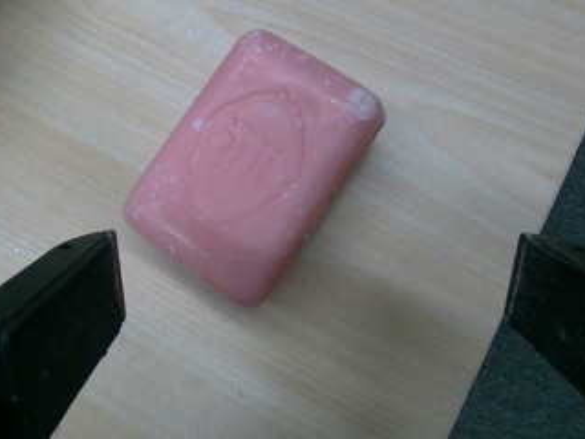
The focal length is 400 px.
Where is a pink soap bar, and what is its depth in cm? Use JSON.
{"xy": [278, 127], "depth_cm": 11.5}
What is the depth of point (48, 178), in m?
0.16
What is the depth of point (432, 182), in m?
0.14
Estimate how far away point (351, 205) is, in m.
0.14
